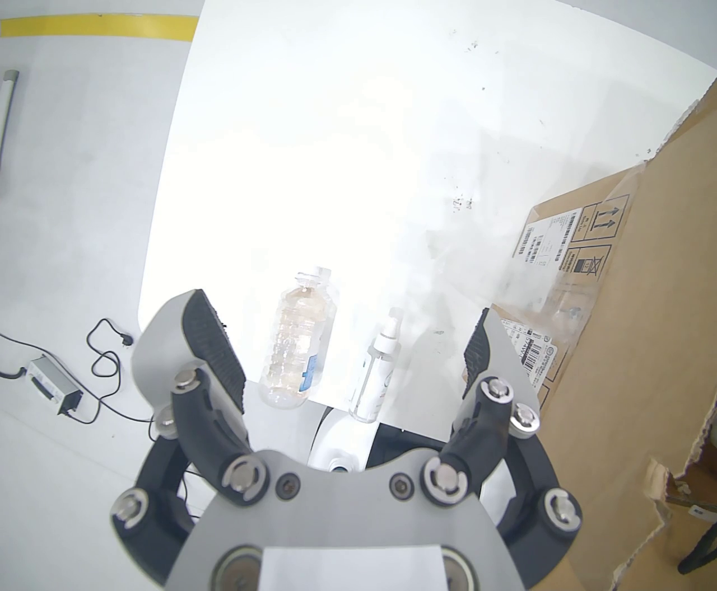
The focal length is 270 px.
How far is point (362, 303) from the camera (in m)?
0.361
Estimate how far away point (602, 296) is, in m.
0.155
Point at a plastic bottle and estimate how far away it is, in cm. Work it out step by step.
Location: (377, 370)
Opposite edges: (360, 421), (394, 317)
Size in the image = sqrt((394 - 360)^2 + (421 - 317)^2) = 109 px
Real size: about 14.0 cm
Depth = focal length * real size / size in the image = 270 * 14.0 / 109 = 34.7 cm
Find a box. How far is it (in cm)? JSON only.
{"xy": [623, 296], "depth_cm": 13.7}
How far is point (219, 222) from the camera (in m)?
0.366
